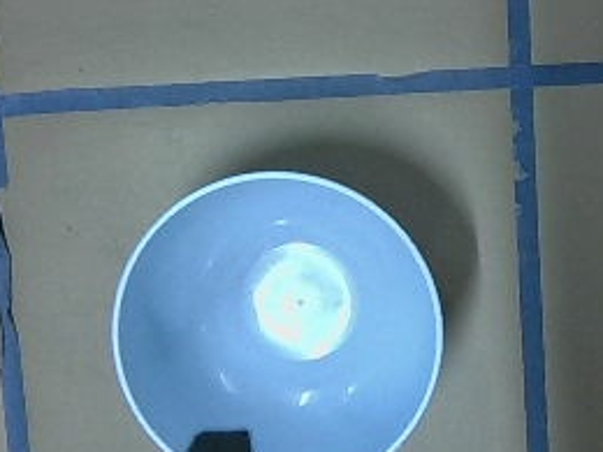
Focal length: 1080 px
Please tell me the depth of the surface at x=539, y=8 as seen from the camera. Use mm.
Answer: roughly 459 millimeters
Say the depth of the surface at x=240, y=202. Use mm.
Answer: roughly 468 millimeters
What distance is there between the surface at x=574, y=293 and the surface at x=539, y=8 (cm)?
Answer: roughly 13.0 centimeters
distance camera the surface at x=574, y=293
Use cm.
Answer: roughly 48.3 centimeters
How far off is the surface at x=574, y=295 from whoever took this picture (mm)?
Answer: roughly 483 millimeters
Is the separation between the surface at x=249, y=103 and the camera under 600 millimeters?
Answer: yes
